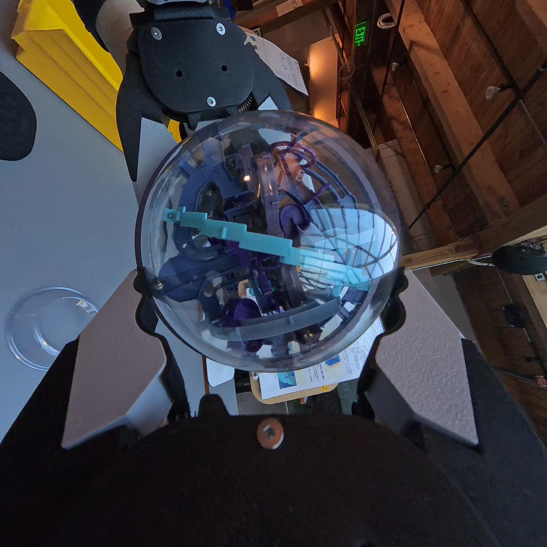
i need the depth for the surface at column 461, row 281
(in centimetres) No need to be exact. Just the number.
370

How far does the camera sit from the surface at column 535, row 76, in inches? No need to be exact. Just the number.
67

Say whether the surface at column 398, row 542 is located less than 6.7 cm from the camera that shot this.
Yes.

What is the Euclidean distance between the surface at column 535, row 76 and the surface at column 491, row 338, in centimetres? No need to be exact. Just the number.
326

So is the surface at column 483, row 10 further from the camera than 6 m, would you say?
No.

